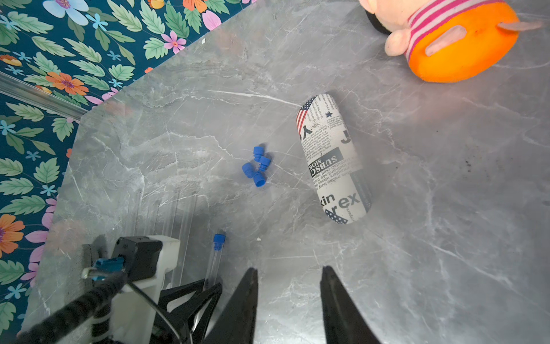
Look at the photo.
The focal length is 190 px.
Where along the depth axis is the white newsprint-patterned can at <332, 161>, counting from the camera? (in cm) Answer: 21.5 centimeters
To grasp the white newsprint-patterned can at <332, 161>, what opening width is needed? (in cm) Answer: 5.7 centimeters
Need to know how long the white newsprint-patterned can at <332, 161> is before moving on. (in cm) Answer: 15.4 centimeters
